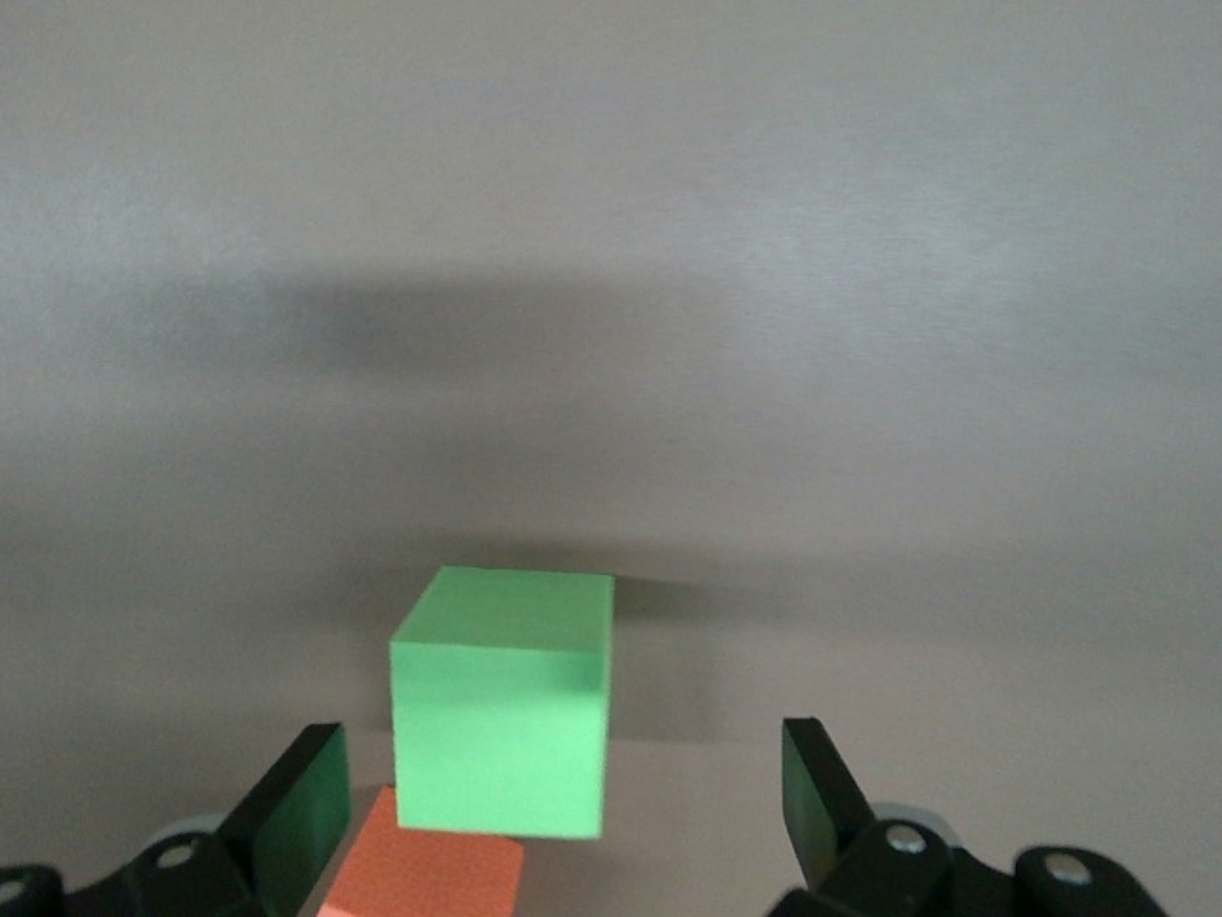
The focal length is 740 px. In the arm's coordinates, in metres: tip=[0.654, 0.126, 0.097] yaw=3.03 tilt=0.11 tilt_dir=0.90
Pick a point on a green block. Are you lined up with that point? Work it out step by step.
Green block: at (503, 650)
Going straight down, the gripper lands at: (586, 636)
Error right in the picture ≈ -0.022 m
Error up in the picture ≈ 0.000 m
Picture right, in the arm's axes = (cos(yaw), sin(yaw)) = (cos(3.03), sin(3.03)) = (-0.994, 0.111)
Picture up, in the arm's axes = (-sin(yaw), cos(yaw)) = (-0.111, -0.994)
Move = error right · picture right + error up · picture up = -0.022 · (-0.994, 0.111) + 0.000 · (-0.111, -0.994) = (0.022, -0.002) m
Goal = tip + move = (0.654, 0.126) + (0.022, -0.002) = (0.676, 0.124) m
Length of the move = √(0.022² + (-0.002)²) = 0.022 m
Lined up (within 0.02 m)? 0.022 ≥ 0.02, so no
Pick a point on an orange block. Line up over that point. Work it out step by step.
Orange block: at (401, 870)
Going straight down, the gripper lands at: (586, 636)
Error right in the picture ≈ -0.070 m
Error up in the picture ≈ -0.102 m
Picture right, in the arm's axes = (cos(yaw), sin(yaw)) = (cos(3.03), sin(3.03)) = (-0.994, 0.111)
Picture up, in the arm's axes = (-sin(yaw), cos(yaw)) = (-0.111, -0.994)
Move = error right · picture right + error up · picture up = -0.070 · (-0.994, 0.111) + (-0.102) · (-0.111, -0.994) = (0.081, 0.094) m
Goal = tip + move = (0.654, 0.126) + (0.081, 0.094) = (0.735, 0.220) m
Length of the move = √(0.081² + 0.094²) = 0.124 m
Already lined up (within 0.02 m)? 0.124 ≥ 0.02, so no
